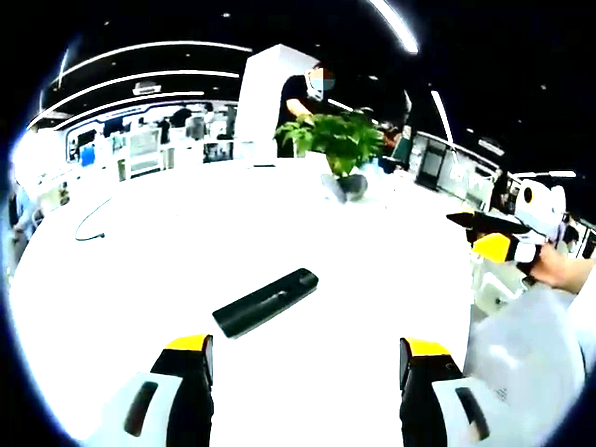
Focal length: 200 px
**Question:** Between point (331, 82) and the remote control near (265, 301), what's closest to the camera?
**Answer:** remote control near (265, 301)

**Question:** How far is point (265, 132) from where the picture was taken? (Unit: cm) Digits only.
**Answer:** 251.0

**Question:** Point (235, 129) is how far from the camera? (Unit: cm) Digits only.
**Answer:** 283.5

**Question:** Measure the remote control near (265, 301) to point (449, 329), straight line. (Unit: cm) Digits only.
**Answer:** 28.3

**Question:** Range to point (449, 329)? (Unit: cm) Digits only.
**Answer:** 23.0

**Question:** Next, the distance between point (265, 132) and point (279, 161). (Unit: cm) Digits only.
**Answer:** 183.7

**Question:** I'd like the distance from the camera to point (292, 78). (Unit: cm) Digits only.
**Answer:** 114.1

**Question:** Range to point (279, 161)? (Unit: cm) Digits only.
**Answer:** 110.3

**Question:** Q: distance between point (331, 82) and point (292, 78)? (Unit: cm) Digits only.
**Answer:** 34.2

